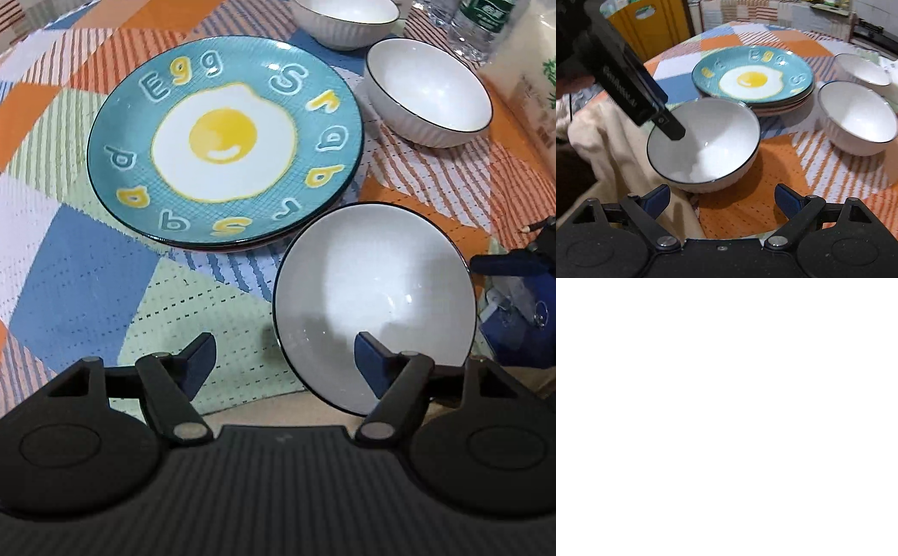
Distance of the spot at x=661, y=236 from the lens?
5.8 centimetres.
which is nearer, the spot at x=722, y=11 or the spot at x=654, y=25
The spot at x=654, y=25.
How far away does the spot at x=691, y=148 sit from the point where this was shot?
22.4 centimetres.
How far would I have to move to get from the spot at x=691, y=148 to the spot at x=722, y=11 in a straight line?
166.5 centimetres.
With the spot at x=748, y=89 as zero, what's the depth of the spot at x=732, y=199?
-9.4 centimetres.
